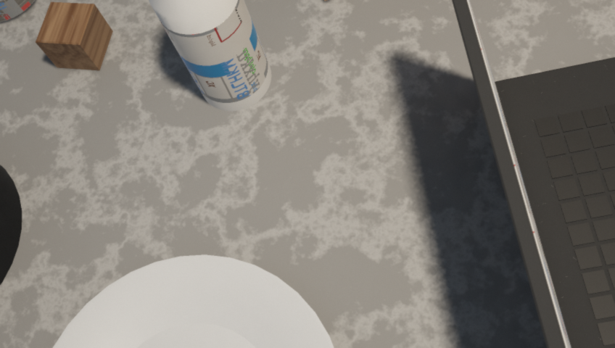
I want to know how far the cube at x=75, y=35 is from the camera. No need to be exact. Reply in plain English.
Depth: 69 cm.

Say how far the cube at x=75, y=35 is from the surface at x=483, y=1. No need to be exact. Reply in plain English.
About 38 cm.

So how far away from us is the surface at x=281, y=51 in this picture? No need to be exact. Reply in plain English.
It's 70 cm away.

